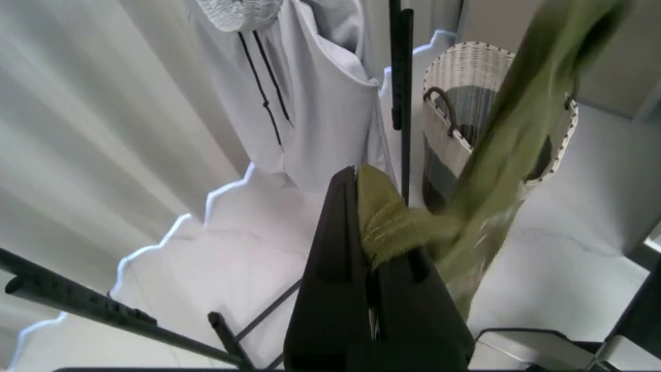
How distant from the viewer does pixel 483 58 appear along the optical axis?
1.009 m

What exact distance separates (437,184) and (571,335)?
54.1 centimetres

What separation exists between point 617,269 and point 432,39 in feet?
4.212

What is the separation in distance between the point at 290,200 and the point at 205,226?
355 millimetres

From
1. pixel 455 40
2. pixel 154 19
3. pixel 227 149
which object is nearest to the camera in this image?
pixel 154 19

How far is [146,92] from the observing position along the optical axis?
3.231 feet

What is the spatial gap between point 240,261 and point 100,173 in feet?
1.734

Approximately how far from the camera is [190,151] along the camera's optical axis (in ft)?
3.914

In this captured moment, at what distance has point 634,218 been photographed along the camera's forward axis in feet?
3.423

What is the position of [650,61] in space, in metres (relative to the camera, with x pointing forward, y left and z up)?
(1.127, -1.093, 0.426)

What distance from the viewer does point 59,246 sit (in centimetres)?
105.2

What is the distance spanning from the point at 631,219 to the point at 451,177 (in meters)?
0.646

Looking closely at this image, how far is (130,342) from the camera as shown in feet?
3.611

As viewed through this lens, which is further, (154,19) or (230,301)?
(230,301)

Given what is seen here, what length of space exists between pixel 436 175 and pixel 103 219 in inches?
43.12

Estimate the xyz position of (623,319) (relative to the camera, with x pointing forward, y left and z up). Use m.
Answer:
(0.506, -0.451, -0.204)

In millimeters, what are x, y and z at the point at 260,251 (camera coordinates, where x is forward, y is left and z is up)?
(1213, 245, -235)

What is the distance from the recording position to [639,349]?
0.471 m

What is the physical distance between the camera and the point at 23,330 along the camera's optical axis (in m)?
1.151

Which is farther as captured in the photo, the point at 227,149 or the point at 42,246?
the point at 227,149

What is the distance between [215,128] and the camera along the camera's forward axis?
3.927 ft

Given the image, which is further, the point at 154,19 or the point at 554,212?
the point at 554,212

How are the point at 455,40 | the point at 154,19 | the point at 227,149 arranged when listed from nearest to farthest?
the point at 154,19
the point at 227,149
the point at 455,40
